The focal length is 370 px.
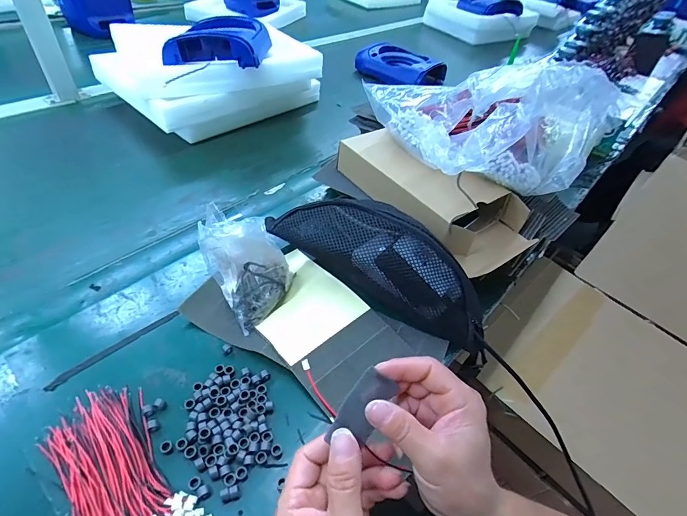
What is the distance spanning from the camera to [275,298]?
439mm

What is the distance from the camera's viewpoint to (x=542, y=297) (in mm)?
880

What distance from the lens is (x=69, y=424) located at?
0.34m

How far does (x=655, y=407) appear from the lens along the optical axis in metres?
0.81

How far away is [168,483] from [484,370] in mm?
471

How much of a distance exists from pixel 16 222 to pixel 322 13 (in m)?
1.41

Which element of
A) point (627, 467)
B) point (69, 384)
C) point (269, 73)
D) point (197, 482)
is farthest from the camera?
point (627, 467)

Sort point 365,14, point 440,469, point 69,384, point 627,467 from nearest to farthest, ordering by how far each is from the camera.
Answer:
point 440,469
point 69,384
point 627,467
point 365,14

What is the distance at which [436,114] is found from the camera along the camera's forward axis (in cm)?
51.3

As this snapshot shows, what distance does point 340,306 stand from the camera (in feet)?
1.47

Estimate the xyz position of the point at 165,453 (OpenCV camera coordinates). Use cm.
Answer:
(-16.0, 17.5, 33.3)

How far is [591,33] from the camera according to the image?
1181 millimetres

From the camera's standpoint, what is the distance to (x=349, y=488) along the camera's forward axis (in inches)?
8.80

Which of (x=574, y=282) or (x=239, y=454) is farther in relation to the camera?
(x=574, y=282)

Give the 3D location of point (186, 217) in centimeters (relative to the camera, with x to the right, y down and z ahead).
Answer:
(-23.3, -6.0, 55.2)

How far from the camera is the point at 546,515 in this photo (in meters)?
0.28

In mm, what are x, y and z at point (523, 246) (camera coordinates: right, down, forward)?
(242, -15, 498)

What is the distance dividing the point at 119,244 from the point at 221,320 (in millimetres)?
196

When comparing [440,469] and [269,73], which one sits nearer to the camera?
[440,469]

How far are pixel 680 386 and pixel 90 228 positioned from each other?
1085 mm

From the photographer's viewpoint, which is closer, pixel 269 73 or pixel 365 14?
pixel 269 73

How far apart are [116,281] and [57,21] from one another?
101.3 centimetres

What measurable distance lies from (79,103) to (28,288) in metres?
0.49
